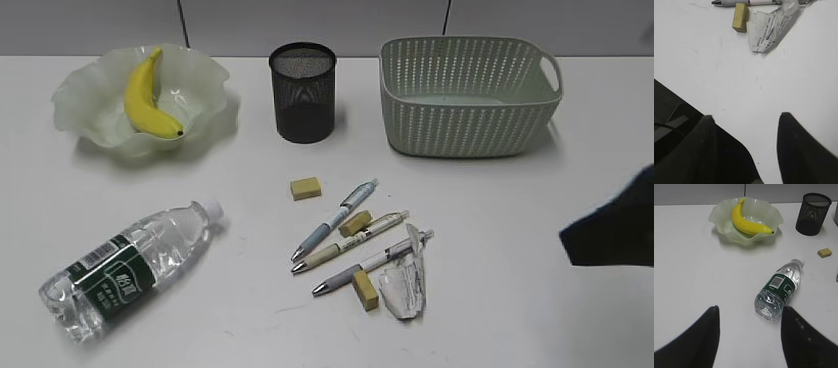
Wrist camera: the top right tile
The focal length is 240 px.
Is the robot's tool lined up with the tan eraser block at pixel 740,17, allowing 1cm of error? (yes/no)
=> No
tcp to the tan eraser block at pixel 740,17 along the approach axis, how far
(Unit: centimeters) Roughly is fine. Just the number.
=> 20
